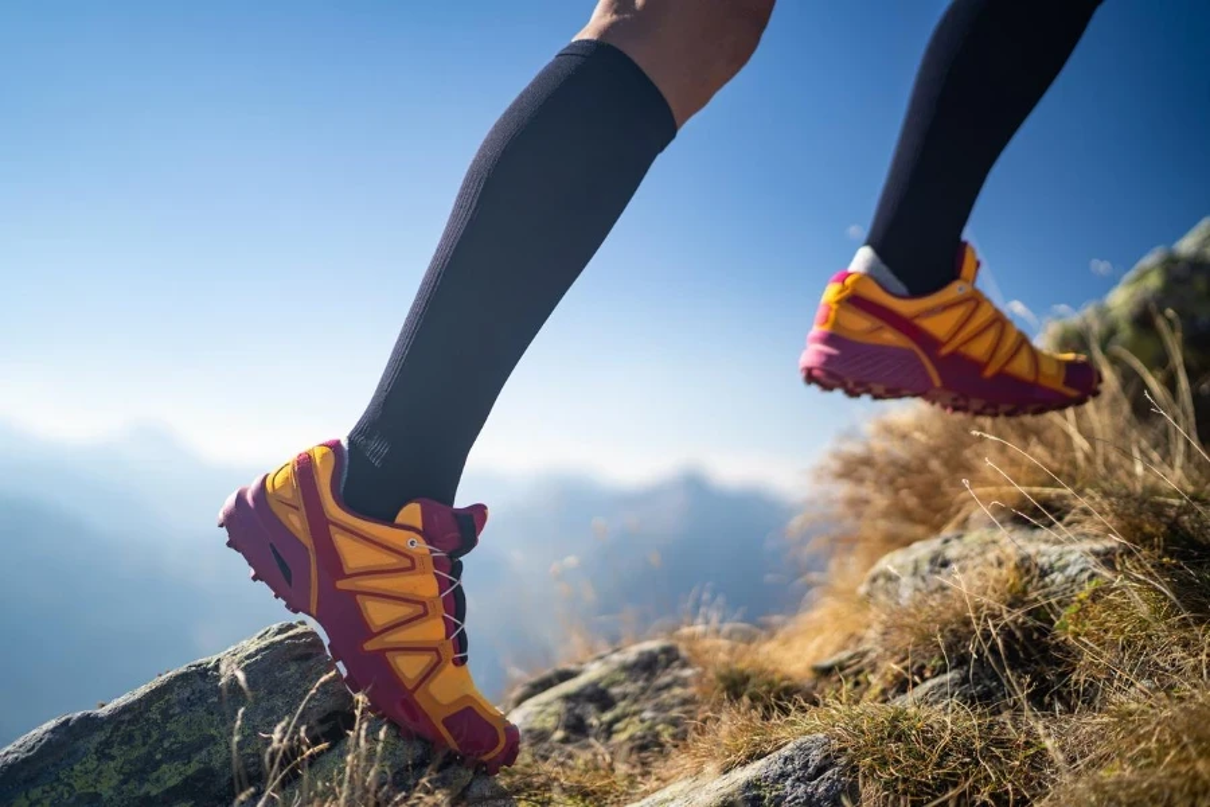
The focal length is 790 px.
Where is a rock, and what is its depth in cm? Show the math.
Location: (978, 552)
Edges: (867, 576), (1120, 549)
Apparent size = √((1120 − 867)² + (576 − 549)²) = 254 px
Real size ≈ 23.8 cm
Distance from the camera = focal length × real size / apparent size = 790 × 23.8 / 254 = 74.0 cm
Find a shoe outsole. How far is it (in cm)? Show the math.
Location: (334, 652)
Edges: (218, 526), (495, 774)
Apparent size = √((495 − 218)² + (774 − 526)²) = 372 px
Real size ≈ 26.1 cm
Distance from the camera = focal length × real size / apparent size = 790 × 26.1 / 372 = 55.4 cm
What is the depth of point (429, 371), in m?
0.51
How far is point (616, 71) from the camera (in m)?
0.50
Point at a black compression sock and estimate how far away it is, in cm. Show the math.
Location: (506, 266)
Edges: (365, 513), (623, 53)
Apparent size = √((623 − 365)² + (513 − 53)²) = 527 px
Real size ≈ 33.6 cm
Distance from the camera = focal length × real size / apparent size = 790 × 33.6 / 527 = 50.4 cm
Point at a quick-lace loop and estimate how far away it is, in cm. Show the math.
Location: (447, 592)
Edges: (438, 549), (463, 658)
Apparent size = √((463 − 438)² + (658 − 549)²) = 112 px
Real size ≈ 7.9 cm
Distance from the camera = focal length × real size / apparent size = 790 × 7.9 / 112 = 55.7 cm
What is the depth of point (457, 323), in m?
0.50
